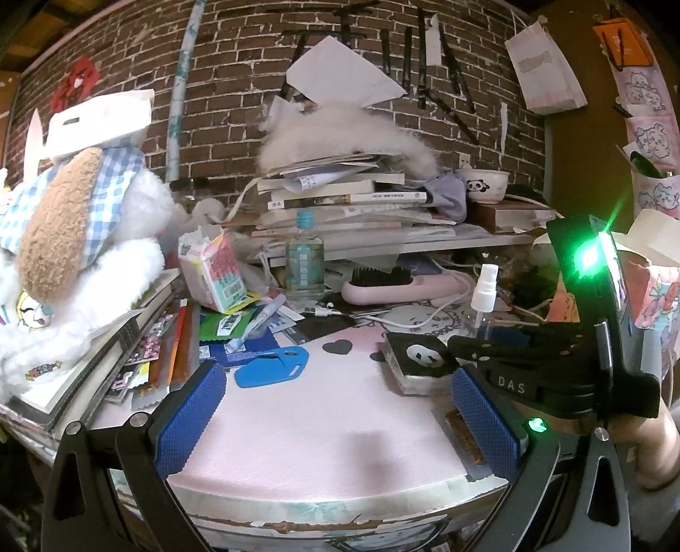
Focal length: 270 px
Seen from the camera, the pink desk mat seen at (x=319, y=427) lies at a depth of 161 millimeters.
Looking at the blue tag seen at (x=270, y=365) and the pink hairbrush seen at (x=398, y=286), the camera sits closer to the blue tag.
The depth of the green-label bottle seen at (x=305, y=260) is 348 millimeters.
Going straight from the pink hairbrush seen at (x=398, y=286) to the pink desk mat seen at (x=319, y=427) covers 221 millimeters.
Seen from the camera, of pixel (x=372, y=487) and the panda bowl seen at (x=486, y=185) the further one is the panda bowl seen at (x=486, y=185).
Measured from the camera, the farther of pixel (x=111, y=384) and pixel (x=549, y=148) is pixel (x=549, y=148).
